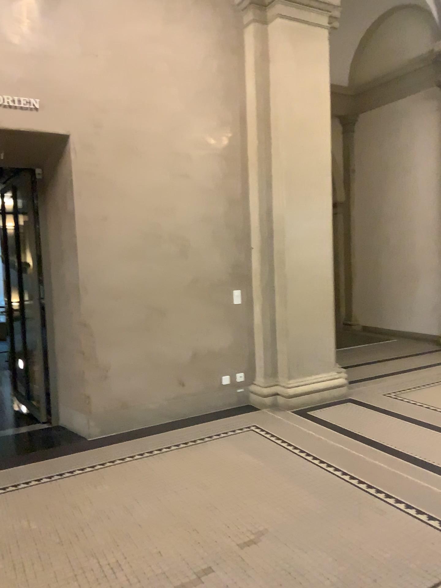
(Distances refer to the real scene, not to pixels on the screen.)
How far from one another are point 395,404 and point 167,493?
270 centimetres

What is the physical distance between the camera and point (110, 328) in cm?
448

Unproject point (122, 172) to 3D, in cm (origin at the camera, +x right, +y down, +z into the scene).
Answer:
(-90, -106, 448)

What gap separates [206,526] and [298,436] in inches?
60.4

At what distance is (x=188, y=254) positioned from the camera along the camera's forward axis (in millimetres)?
4836

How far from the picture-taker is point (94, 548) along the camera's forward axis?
8.80ft

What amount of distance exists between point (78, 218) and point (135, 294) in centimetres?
86

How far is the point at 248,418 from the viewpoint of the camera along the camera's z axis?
4.72m

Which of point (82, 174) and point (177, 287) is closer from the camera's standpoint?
point (82, 174)

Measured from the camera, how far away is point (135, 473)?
3588 millimetres

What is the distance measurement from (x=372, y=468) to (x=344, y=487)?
0.39 m

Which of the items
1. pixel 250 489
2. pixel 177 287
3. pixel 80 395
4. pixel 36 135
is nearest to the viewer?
pixel 250 489

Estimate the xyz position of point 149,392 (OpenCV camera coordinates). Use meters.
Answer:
(-0.68, 1.01, 4.70)

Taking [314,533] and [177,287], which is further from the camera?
[177,287]

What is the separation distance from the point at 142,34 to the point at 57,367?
10.6 feet

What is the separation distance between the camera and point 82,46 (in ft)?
14.0

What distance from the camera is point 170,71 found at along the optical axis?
15.2 ft

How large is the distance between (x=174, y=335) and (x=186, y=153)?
1.78 metres

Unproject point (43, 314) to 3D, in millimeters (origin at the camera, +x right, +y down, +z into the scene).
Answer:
(-1673, 258, 4641)

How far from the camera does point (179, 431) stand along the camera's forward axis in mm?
4426

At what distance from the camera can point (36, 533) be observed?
2.85 m

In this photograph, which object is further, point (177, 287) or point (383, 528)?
point (177, 287)

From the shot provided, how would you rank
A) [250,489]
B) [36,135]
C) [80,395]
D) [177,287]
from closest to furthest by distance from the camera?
[250,489] → [36,135] → [80,395] → [177,287]
